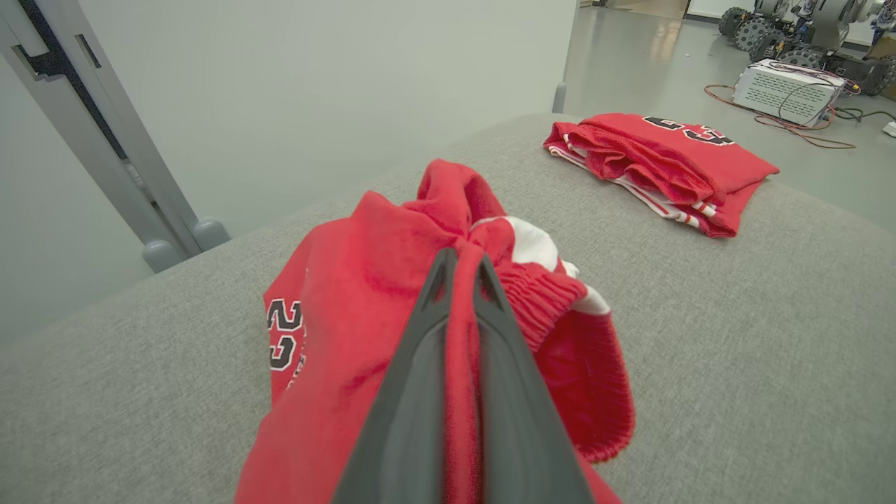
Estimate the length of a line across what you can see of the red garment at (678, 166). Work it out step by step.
Physical span: about 16.3 cm
Edge pixels: (591, 117), (745, 205)
Span in the image = sqrt((745 - 591)^2 + (205 - 117)^2) = 177 px
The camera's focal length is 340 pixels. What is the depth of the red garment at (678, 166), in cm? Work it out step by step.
Distance = focal length * physical span / span in the image = 340 * 16.3 / 177 = 31.3 cm
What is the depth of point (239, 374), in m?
0.18
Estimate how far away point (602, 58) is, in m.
2.42
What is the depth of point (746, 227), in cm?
29.0
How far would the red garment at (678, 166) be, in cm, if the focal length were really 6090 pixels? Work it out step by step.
Distance = focal length * physical span / span in the image = 6090 * 16.3 / 177 = 560.8 cm
